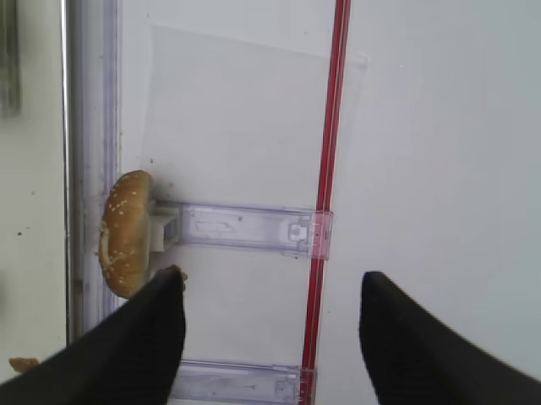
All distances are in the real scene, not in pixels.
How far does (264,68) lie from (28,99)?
17.3 cm

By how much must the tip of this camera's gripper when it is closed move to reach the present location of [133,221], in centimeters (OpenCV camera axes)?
(-8.1, -1.4, 12.2)

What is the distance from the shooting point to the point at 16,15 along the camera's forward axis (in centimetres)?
29.1

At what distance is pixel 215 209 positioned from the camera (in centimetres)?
31.7

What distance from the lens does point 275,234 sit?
1.050 ft

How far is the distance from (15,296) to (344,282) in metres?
0.26

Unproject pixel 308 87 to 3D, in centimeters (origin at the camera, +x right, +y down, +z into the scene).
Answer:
(2.6, -7.5, 30.0)

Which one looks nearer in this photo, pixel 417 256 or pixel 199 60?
pixel 199 60

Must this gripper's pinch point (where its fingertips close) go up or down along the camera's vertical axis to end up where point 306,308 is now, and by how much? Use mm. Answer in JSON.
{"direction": "down", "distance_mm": 62}

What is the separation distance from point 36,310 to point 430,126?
336mm

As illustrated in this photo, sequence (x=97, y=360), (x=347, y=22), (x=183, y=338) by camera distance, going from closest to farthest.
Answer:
(x=97, y=360) → (x=183, y=338) → (x=347, y=22)

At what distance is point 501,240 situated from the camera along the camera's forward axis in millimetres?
318

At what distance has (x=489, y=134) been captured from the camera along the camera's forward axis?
0.30m

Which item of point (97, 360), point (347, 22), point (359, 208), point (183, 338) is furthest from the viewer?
point (359, 208)

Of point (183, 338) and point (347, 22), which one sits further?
point (347, 22)

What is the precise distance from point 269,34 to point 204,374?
27.1cm

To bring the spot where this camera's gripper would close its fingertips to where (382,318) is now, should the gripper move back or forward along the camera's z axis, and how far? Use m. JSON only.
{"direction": "back", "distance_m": 0.021}

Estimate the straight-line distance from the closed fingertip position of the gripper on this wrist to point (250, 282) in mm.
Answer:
212

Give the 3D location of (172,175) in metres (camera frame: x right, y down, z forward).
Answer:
(-0.076, -0.011, 0.313)

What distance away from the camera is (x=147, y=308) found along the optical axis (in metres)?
0.09

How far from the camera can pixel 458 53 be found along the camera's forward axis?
0.29 m

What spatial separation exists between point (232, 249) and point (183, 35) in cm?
16.2

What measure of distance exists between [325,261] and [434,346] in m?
0.25

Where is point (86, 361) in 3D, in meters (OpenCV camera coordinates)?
(-0.033, 0.030, 0.074)

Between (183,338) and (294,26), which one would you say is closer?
(183,338)

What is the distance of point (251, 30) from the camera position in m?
0.29

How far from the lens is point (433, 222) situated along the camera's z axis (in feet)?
1.04
